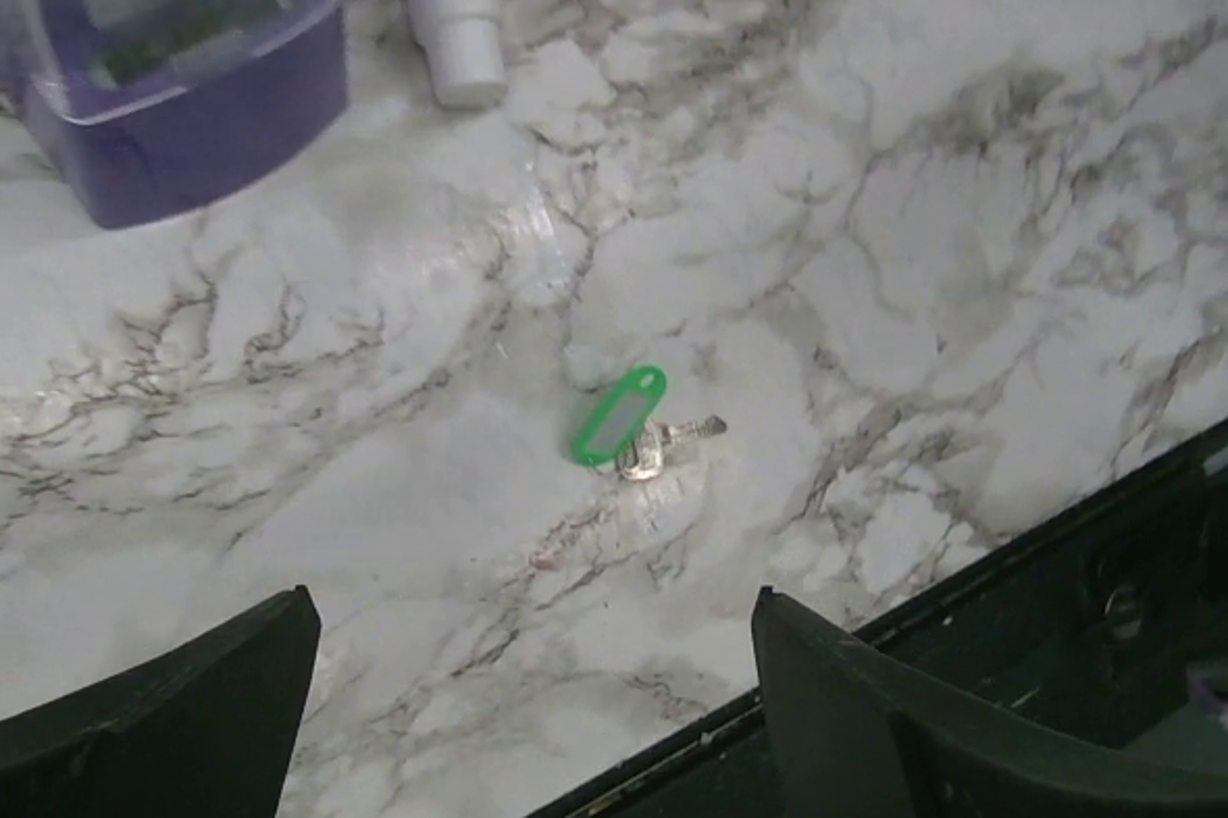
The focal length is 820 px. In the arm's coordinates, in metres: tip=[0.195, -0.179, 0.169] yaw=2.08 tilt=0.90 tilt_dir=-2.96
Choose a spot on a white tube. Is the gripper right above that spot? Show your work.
White tube: pixel (458, 32)
Spot straight below the gripper: (386, 547)
Gap right in the picture ≈ 0.020 m
Gap up in the picture ≈ 0.171 m
Picture right, in the arm's axes = (cos(yaw), sin(yaw)) = (cos(2.08), sin(2.08)) = (-0.487, 0.873)
Picture up, in the arm's axes = (-sin(yaw), cos(yaw)) = (-0.873, -0.487)
Move = gap right * picture right + gap up * picture up = 0.020 * (-0.487, 0.873) + 0.171 * (-0.873, -0.487) = (-0.159, -0.066) m
New position = tip + move = (0.195, -0.179) + (-0.159, -0.066) = (0.036, -0.245) m
Length of the move = sqrt((-0.159)^2 + (-0.066)^2) = 0.172 m
Lined up (within 0.02 m)? 0.172 >= 0.02, so no
